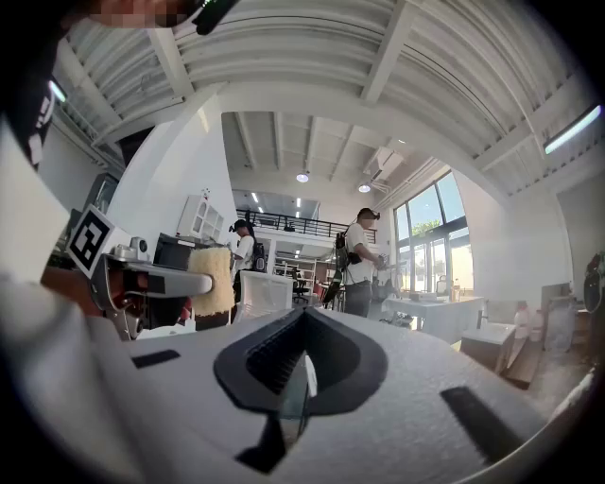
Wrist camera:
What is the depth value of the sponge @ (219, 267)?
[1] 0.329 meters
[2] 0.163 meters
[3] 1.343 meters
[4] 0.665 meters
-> 2
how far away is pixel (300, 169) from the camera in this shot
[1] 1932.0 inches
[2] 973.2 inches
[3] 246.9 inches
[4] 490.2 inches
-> 3
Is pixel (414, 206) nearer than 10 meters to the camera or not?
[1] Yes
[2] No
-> 1
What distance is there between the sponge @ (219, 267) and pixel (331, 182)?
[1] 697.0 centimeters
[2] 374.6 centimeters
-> 1
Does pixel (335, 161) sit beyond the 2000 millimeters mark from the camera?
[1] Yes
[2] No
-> 1
